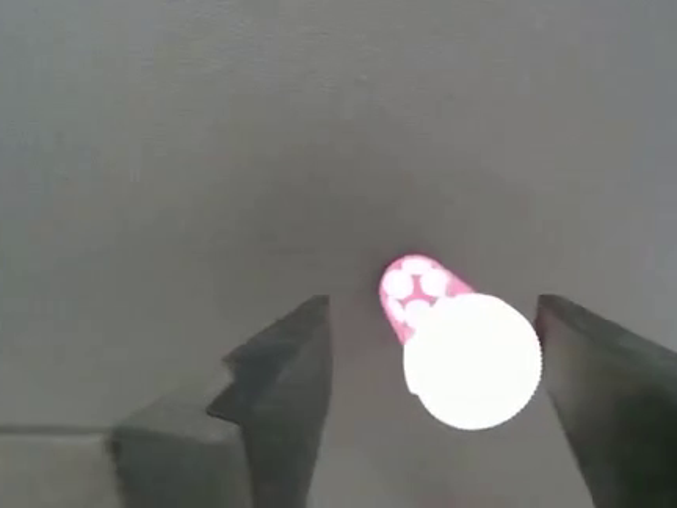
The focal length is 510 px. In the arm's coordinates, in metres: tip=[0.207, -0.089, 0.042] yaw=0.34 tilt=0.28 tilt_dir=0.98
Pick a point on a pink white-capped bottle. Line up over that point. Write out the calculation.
Pink white-capped bottle: at (450, 342)
Going straight down, the gripper lands at: (430, 319)
Gap right in the image ≈ 0.001 m
Gap up in the image ≈ -0.001 m
Image right, in the arm's axes = (cos(yaw), sin(yaw)) = (cos(0.34), sin(0.34)) = (0.943, 0.333)
Image up, in the arm's axes = (-sin(yaw), cos(yaw)) = (-0.333, 0.943)
Move = gap right × image right + gap up × image up = 0.001 × (0.943, 0.333) + (-0.001) × (-0.333, 0.943) = (0.001, -0.001) m
New position = tip + move = (0.207, -0.089) + (0.001, -0.001) = (0.208, -0.090) m
Distance to move = √(0.001² + (-0.001)²) = 0.001 m
Lined up before the move (within 0.02 m)? 0.001 < 0.02, so yes
